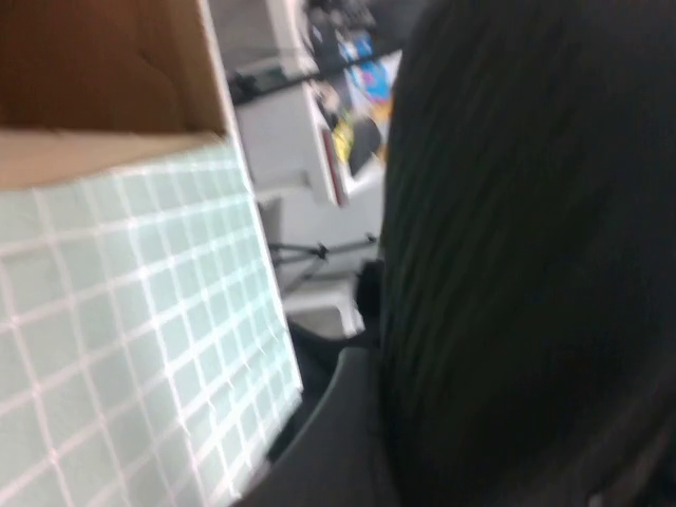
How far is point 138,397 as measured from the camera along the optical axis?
41.8cm

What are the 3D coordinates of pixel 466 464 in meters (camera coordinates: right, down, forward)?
(0.018, 0.028, 0.088)

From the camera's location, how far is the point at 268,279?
69.3cm

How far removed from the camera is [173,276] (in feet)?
1.61

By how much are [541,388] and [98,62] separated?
310mm

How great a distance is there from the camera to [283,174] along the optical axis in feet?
3.75

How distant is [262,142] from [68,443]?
2.813 ft

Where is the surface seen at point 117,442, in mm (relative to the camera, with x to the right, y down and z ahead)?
(-131, 109, 389)

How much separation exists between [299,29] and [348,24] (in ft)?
1.13

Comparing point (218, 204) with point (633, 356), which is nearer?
point (633, 356)

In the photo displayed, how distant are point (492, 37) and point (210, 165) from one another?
526 millimetres

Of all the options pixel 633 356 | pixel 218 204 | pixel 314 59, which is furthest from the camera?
pixel 314 59

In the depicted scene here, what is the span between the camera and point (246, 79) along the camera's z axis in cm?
85.4

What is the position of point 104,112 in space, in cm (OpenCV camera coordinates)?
(-11.9, -7.8, 33.2)

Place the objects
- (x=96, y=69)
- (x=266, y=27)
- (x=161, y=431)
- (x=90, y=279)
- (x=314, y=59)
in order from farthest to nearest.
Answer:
(x=314, y=59) → (x=266, y=27) → (x=161, y=431) → (x=90, y=279) → (x=96, y=69)

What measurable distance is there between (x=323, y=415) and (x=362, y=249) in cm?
197.8

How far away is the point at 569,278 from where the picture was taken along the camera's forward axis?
8.4 centimetres

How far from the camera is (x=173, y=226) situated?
1.659ft

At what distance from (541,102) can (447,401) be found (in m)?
0.04

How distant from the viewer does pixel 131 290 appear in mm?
431

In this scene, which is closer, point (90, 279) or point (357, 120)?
point (90, 279)

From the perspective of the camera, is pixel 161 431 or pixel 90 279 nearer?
pixel 90 279

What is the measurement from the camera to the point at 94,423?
14.62 inches
